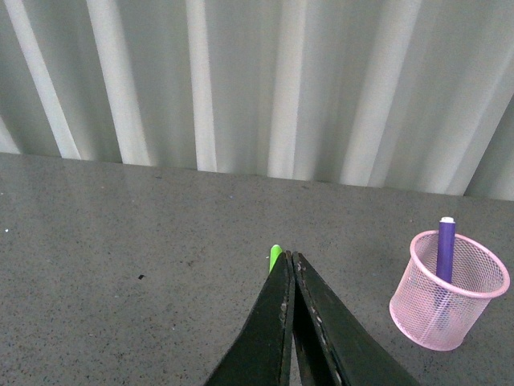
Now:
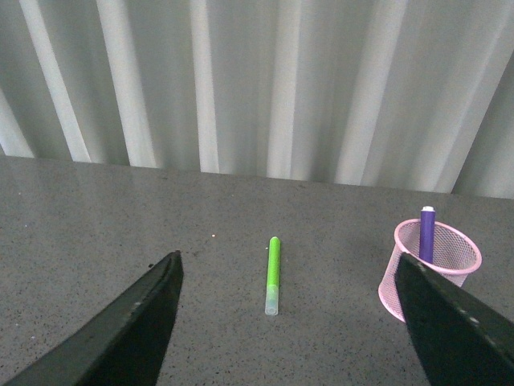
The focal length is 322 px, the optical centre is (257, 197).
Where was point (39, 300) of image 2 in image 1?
[16, 317]
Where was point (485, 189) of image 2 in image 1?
[500, 190]
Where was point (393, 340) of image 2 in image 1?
[407, 366]
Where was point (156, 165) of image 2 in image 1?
[150, 163]
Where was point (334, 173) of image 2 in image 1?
[340, 172]
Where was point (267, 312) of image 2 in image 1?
hidden
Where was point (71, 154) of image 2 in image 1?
[59, 151]
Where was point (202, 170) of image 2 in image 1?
[199, 168]
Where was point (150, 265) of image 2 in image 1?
[140, 277]
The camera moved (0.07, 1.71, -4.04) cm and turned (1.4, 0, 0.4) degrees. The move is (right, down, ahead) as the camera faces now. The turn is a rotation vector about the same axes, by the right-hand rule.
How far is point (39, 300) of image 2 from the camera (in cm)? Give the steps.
Match in image 1: (16, 317)
Lens distortion: small
Corrected for the turn = (16, 317) rotated by (-1.4, 0, -0.4) degrees = (15, 328)
Shift in y = 328 - 300 = 28 px
Pixels from centre = 328 - 197 = 131 px
Depth = (focal length · move down - pixels from centre · move ahead) / shift = (322 · 1.71 - 131 · (-4.04)) / 28 = (550.62 - (-529.24)) / 28 = 1079.86 / 28 = 38.6 cm
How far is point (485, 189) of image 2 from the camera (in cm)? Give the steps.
Match in image 1: (500, 190)
Lens distortion: small
Corrected for the turn = (500, 190) rotated by (-1.4, 0, -0.4) degrees = (500, 196)
Shift in x = 500 - 485 = 15 px
Pixels from centre = 500 - 257 = 243 px
Depth = (focal length · move right - pixels from centre · move ahead) / shift = (322 · 0.07 - 243 · (-4.04)) / 15 = (22.54 - (-981.72)) / 15 = 1004.26 / 15 = 67.0 cm
